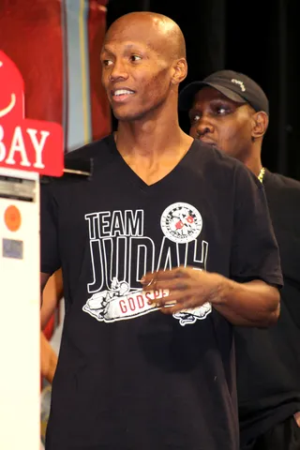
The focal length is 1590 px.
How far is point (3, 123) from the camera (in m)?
2.45
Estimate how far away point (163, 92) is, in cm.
323.4
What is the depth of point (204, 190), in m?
3.17
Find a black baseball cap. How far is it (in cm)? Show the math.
Position in the image: (228, 89)
Edge pixels: (183, 88), (263, 92)
Span in the image = √((263 − 183)² + (92 − 88)²) = 80 px
Real span ≈ 21.0 cm
Distance = focal length × real span / span in the image = 1590 × 21.0 / 80 = 417.4 cm
